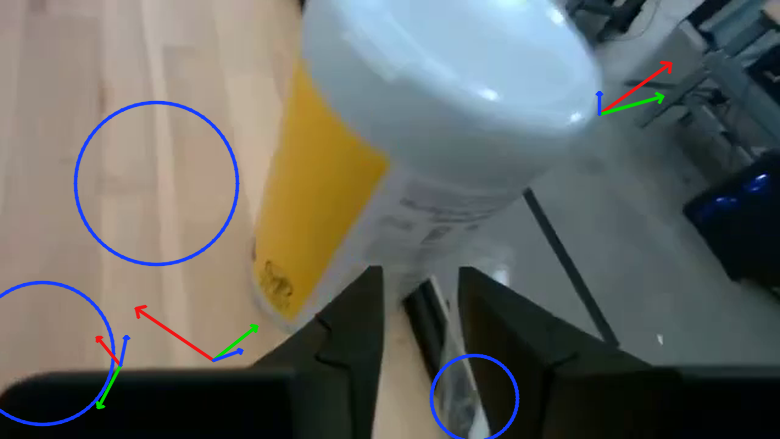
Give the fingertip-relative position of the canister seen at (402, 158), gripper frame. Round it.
left: 1 cm / up: 3 cm / forward: 2 cm
